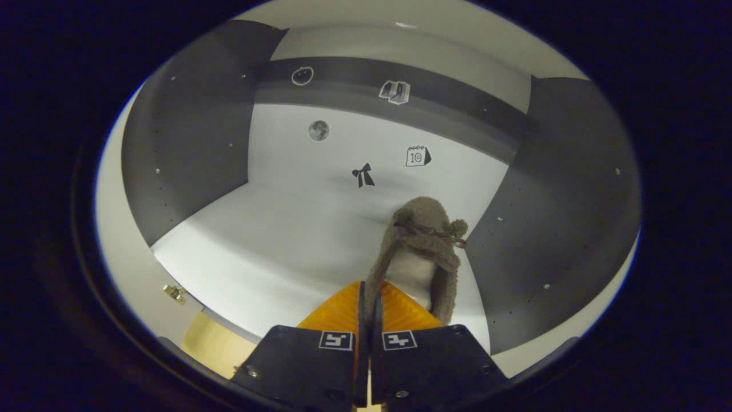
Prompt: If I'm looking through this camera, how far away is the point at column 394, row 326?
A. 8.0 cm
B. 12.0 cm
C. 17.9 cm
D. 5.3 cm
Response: A

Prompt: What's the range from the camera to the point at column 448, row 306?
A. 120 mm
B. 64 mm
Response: A

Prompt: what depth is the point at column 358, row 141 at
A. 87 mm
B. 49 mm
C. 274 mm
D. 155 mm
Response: C

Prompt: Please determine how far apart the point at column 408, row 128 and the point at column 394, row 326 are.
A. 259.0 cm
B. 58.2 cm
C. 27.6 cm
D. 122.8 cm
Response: C

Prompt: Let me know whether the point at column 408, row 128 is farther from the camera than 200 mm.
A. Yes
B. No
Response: A

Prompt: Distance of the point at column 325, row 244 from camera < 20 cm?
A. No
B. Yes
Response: A

